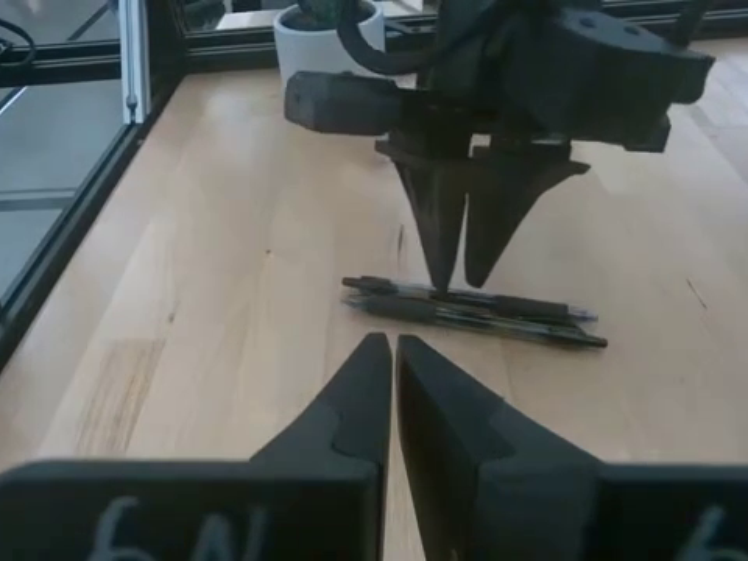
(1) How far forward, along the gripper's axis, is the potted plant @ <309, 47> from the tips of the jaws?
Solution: 15.0 inches.
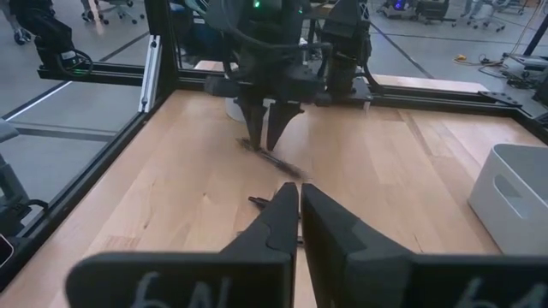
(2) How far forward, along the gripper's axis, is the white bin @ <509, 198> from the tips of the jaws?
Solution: 6.7 inches.
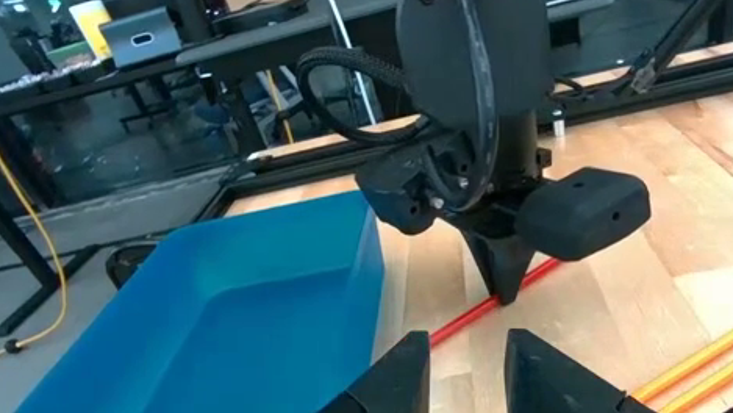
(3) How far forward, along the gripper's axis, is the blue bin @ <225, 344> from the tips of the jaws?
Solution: 9.9 inches.
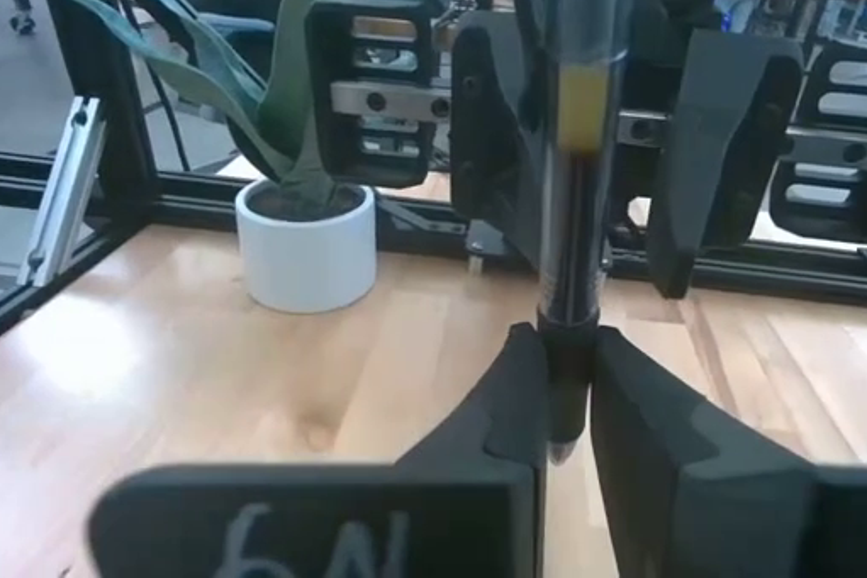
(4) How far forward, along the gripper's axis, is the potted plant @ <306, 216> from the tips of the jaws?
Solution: 11.1 inches.
